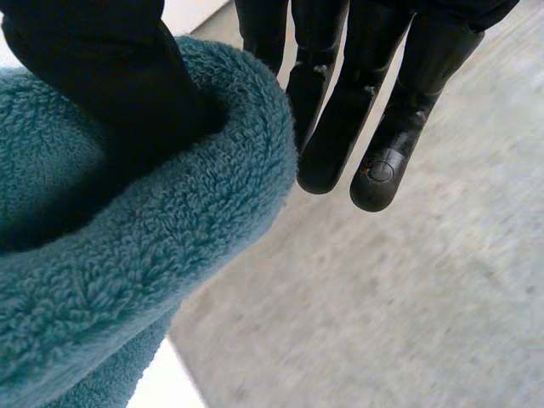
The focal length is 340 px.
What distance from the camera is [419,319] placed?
58.9 cm

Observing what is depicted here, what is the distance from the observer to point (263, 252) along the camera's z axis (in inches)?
27.29

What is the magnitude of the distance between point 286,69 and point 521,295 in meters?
0.65

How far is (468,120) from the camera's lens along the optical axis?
0.66 m

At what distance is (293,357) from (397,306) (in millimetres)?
214

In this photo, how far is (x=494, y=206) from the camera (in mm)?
605

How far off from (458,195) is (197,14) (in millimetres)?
759

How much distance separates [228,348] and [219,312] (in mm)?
72

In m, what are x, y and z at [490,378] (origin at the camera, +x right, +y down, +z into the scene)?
(0.361, 0.289, 0.540)

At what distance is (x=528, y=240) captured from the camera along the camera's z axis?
1.892ft

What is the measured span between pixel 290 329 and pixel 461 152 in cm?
47.5

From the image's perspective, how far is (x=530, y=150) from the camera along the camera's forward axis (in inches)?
24.15

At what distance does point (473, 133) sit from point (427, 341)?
1.315ft

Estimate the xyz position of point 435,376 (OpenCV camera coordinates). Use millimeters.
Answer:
(282, 296, 561)

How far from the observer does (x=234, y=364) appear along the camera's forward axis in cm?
64.9

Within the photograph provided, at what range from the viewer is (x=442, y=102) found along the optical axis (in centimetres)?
67.9

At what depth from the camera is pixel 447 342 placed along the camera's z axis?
56.9cm

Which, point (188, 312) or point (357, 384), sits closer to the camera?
point (357, 384)

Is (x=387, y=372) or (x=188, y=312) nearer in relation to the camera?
(x=387, y=372)

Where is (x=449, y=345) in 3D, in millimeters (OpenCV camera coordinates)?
(308, 247, 567)
